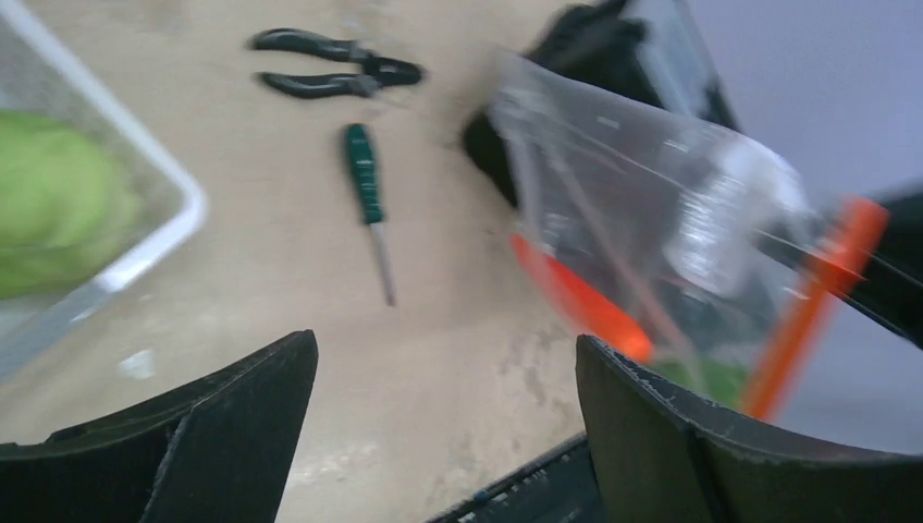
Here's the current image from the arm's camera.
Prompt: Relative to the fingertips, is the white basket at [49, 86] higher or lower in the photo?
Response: Higher

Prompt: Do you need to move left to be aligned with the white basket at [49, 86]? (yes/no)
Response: Yes

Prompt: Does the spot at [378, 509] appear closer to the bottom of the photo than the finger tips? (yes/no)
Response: Yes

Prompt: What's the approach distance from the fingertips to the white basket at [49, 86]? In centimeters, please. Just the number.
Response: 13.9

